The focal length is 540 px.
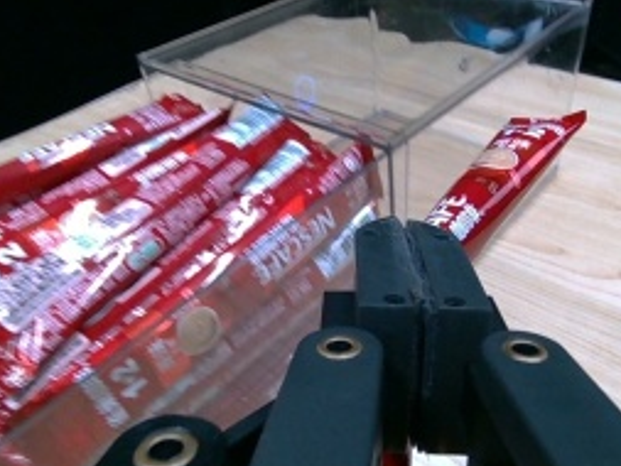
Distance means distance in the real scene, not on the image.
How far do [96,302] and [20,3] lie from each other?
1102mm

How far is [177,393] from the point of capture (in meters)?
0.163

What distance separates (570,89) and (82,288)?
0.928 feet

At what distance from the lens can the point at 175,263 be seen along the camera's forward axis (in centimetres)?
17.2

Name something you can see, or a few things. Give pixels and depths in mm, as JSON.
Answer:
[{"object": "box wall", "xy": [379, 153], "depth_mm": 189}]

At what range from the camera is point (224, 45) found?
0.299 meters

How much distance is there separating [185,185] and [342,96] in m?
0.227

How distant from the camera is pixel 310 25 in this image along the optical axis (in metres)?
0.342

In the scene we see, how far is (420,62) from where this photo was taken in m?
0.378

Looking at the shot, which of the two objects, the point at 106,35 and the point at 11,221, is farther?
the point at 106,35

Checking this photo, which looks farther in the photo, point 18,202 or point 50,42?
point 50,42

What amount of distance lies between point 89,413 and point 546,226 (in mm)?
260

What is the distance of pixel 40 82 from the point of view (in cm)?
111.1

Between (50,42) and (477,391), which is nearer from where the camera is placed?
(477,391)

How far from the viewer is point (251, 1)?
1.422 metres

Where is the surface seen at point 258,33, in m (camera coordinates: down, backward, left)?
(-0.115, -0.315, 0.029)

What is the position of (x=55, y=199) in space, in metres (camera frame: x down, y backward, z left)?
(-0.012, -0.208, 0.095)

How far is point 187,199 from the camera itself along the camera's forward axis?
186 mm
